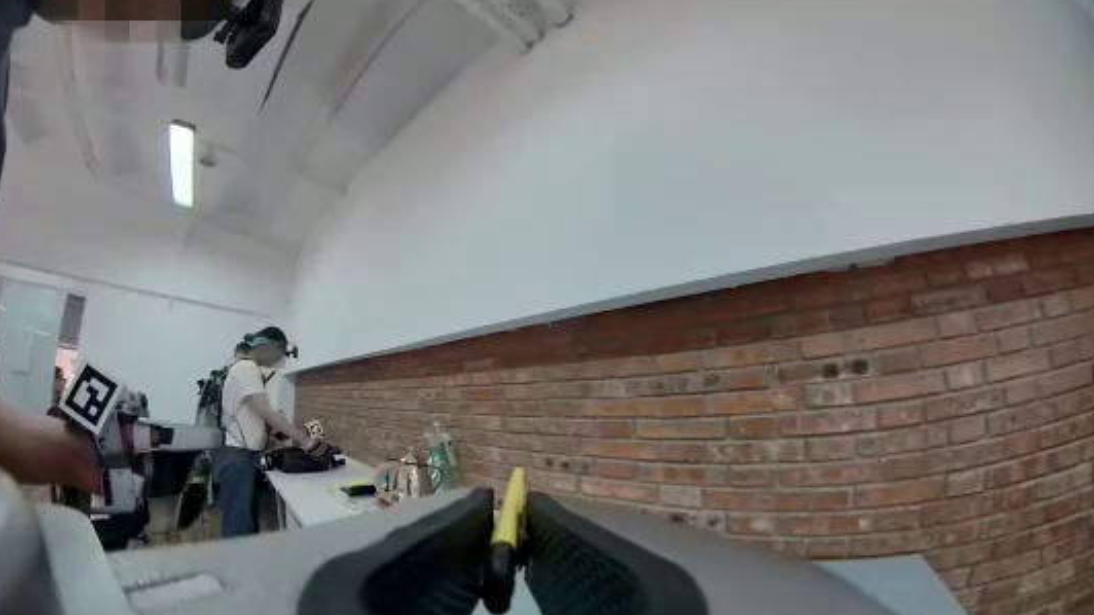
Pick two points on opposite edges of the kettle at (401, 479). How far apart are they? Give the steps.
Real span: about 22.7 cm
Opposite edges: (376, 487), (438, 469)
Span in the image = sqrt((438 - 376)^2 + (487 - 469)^2) = 65 px
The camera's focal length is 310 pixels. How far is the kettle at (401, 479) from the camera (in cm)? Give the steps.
Distance from the camera = focal length * real span / span in the image = 310 * 22.7 / 65 = 108.3 cm
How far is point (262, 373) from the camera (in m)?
1.424
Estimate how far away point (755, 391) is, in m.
0.613
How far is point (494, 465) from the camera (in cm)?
110.5
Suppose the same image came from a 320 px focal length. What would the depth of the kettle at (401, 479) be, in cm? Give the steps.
Distance from the camera = focal length * real span / span in the image = 320 * 22.7 / 65 = 111.8 cm
